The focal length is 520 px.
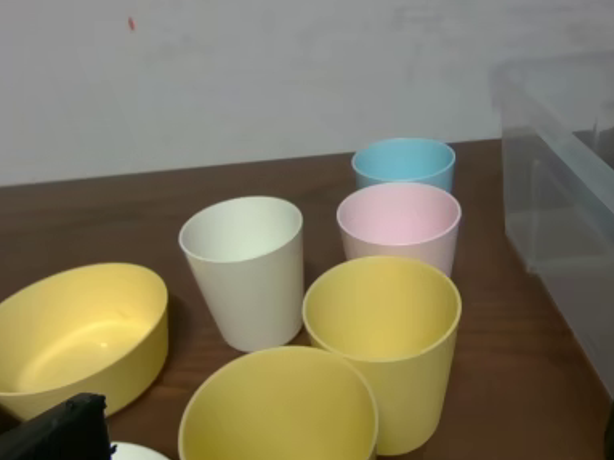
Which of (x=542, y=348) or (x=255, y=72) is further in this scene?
(x=255, y=72)

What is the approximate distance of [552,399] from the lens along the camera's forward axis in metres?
0.283

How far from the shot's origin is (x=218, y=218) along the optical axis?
1.176 feet

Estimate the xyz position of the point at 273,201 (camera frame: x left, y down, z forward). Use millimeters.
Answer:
(22, -19, 352)

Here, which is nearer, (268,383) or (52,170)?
(268,383)

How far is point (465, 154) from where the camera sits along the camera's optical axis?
56.9 centimetres

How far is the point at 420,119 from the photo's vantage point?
0.589 metres

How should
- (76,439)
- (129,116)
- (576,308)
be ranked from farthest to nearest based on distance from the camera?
(129,116) > (576,308) > (76,439)

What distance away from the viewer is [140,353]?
0.310m

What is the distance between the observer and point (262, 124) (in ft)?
1.972

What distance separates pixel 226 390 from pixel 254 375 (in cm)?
1.3

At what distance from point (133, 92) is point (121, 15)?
0.261ft

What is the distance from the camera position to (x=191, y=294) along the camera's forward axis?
16.40 inches

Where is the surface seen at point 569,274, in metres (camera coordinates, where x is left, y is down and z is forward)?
(-0.155, 0.027, 0.295)

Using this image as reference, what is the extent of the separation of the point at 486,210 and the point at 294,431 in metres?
0.298

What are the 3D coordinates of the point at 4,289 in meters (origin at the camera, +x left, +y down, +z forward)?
(0.256, 0.051, 0.460)

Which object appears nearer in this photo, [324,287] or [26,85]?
[324,287]

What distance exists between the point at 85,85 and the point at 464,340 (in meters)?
0.484

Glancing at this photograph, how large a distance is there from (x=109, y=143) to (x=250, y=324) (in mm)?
383

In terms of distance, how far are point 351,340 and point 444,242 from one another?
0.254 ft

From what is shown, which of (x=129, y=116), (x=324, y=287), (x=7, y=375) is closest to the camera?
(x=324, y=287)

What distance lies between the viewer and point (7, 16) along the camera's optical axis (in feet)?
1.813

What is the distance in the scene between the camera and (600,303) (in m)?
0.259
